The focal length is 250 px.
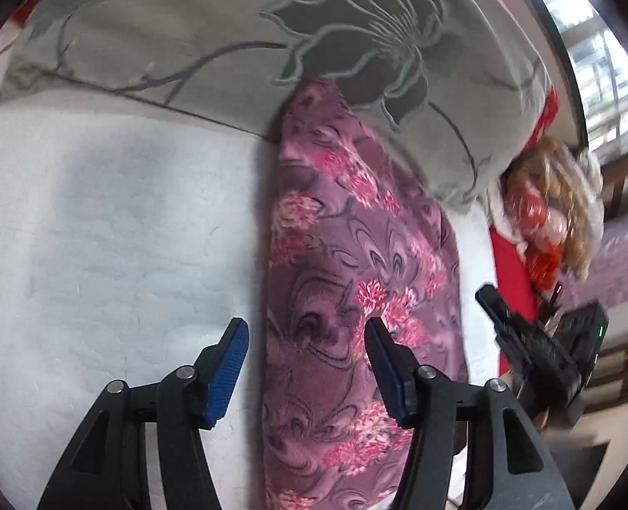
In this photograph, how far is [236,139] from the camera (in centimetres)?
18.3

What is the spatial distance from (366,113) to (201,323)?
22.9 cm

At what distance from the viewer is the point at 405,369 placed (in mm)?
77

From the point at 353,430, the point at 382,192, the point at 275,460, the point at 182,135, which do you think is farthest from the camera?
the point at 382,192

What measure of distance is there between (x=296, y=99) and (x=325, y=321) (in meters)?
0.174

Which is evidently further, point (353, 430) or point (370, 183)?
point (370, 183)

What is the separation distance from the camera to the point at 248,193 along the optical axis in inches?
6.88

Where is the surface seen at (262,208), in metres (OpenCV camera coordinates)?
(-0.037, -0.033, 0.177)

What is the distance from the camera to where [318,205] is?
0.490 feet

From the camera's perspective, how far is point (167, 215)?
0.136 m

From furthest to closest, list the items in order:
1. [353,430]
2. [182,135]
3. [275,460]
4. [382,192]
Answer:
[382,192], [182,135], [353,430], [275,460]

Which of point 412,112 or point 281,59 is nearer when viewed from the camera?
point 281,59

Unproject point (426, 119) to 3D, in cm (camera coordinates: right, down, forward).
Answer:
(12.5, -15.0, 23.2)

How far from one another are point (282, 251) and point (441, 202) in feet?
1.035

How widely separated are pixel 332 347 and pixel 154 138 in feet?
0.602

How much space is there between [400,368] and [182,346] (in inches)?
4.31

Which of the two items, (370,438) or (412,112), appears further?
(412,112)

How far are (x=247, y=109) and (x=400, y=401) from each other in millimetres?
224

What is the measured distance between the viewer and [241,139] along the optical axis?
18.6 cm

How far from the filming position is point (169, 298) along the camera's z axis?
0.403 ft

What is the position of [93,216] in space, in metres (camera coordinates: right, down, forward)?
(-0.133, -0.024, 0.109)

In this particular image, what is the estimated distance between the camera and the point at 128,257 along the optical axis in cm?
11.5

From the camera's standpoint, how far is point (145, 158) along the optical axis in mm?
136
